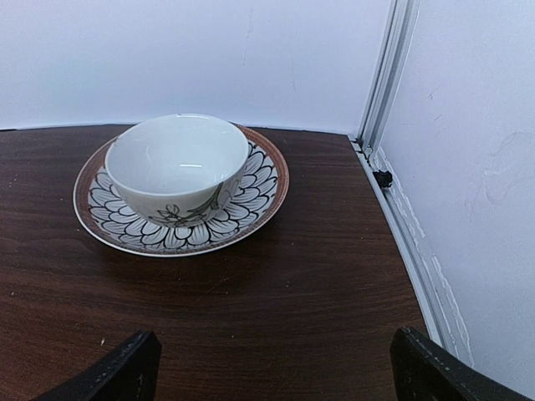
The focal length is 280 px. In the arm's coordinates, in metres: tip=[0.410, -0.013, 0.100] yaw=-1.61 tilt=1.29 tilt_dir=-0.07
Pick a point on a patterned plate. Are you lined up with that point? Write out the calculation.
Patterned plate: at (103, 213)
Where the gripper would land if lowered straight down: (263, 395)
Offset right in the image ≈ -0.146 m
Offset up in the image ≈ 0.128 m
Image right, in the arm's axes = (cos(yaw), sin(yaw)) = (cos(-1.61), sin(-1.61)) = (-0.039, -0.999)
Image up, in the arm's axes = (-sin(yaw), cos(yaw)) = (0.999, -0.039)
Move = offset right × image right + offset up × image up = -0.146 × (-0.039, -0.999) + 0.128 × (0.999, -0.039) = (0.134, 0.141) m
Target = tip + move = (0.410, -0.013) + (0.134, 0.141) = (0.544, 0.128) m
Length of the move = √(0.134² + 0.141²) = 0.195 m
Lined up (within 0.02 m)? 0.195 ≥ 0.02, so no
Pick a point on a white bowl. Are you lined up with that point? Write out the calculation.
White bowl: at (175, 167)
Where the gripper would land if lowered straight down: (263, 395)
Offset right in the image ≈ -0.086 m
Offset up in the image ≈ 0.179 m
Image right, in the arm's axes = (cos(yaw), sin(yaw)) = (cos(-1.61), sin(-1.61)) = (-0.039, -0.999)
Image up, in the arm's axes = (-sin(yaw), cos(yaw)) = (0.999, -0.039)
Move = offset right × image right + offset up × image up = -0.086 × (-0.039, -0.999) + 0.179 × (0.999, -0.039) = (0.182, 0.079) m
Target = tip + move = (0.410, -0.013) + (0.182, 0.079) = (0.592, 0.066) m
Length of the move = √(0.182² + 0.079²) = 0.198 m
Lined up (within 0.02 m)? 0.198 ≥ 0.02, so no
